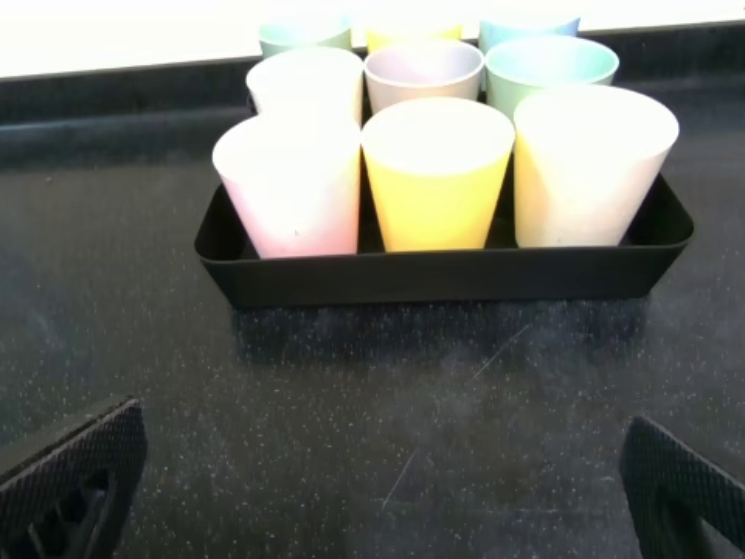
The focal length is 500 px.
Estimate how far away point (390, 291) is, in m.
0.28
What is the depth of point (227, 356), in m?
0.28
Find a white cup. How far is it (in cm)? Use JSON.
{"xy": [596, 132], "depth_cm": 27.2}
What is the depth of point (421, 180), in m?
0.24
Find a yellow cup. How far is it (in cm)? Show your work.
Position in the image: (438, 138)
Edge pixels: (438, 98), (438, 249)
Size in the image = 249 − 98 = 151 px
Actual size ≈ 8.5 cm
Depth = focal length × actual size ÷ size in the image = 500 × 8.5 ÷ 151 = 28.1 cm
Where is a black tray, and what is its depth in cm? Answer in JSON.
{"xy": [497, 272], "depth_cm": 26.2}
